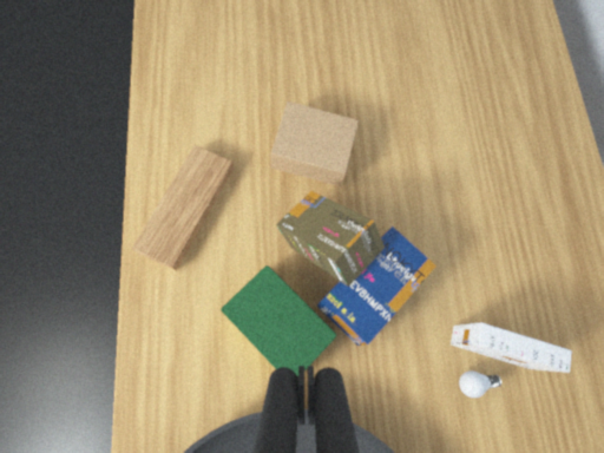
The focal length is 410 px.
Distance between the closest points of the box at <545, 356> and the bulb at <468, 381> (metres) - 0.017 m
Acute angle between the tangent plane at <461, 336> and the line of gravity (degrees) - 0 degrees
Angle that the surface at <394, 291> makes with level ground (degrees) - 0 degrees
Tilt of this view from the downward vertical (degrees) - 17 degrees
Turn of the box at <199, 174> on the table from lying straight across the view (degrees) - 66 degrees
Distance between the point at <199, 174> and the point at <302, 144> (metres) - 0.115 m
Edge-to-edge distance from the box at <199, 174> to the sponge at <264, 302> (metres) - 0.065 m
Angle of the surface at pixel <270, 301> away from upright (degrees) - 90 degrees
